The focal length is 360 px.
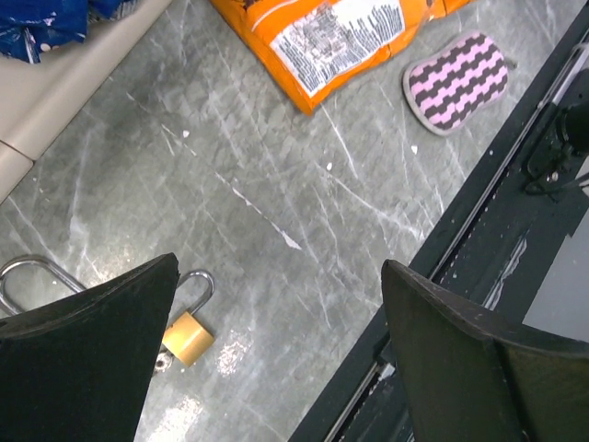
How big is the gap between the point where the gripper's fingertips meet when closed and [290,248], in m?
0.198

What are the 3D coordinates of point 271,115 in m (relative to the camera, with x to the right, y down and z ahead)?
(-0.022, -0.106, 0.355)

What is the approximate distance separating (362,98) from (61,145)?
29.1 cm

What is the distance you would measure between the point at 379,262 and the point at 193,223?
190 millimetres

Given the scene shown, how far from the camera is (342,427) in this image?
0.346 m

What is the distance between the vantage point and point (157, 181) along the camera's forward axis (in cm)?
31.7

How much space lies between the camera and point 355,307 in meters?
0.361

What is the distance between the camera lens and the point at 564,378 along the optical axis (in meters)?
0.049

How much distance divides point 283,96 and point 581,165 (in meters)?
0.397

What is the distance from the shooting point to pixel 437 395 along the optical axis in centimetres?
9.0

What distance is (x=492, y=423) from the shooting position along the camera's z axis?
2.68 inches

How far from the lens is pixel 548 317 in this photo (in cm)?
42.9

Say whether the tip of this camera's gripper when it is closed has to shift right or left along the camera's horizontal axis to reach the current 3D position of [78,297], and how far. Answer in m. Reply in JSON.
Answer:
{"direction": "left", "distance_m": 0.052}

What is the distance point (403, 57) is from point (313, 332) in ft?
1.051

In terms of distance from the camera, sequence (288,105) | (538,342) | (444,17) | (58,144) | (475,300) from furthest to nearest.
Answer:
(444,17) → (475,300) → (288,105) → (58,144) → (538,342)

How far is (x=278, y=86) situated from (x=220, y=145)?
8.7cm

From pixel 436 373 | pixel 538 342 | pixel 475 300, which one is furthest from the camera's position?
pixel 475 300

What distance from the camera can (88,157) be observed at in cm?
30.3

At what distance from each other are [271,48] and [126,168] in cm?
17.1

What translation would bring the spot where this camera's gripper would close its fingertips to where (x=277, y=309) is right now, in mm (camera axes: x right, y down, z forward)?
(-9, 63, 188)

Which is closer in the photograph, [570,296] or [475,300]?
[475,300]

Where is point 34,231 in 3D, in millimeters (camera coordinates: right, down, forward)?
(-207, 7, 285)

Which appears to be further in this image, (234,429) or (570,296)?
(570,296)

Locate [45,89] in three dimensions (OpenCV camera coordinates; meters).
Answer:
(-0.191, -0.103, 0.274)

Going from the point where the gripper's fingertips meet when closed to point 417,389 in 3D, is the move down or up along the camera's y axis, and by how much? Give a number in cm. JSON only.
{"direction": "down", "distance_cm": 3.0}

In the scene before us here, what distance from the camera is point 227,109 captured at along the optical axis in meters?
0.343

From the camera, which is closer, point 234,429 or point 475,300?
point 234,429
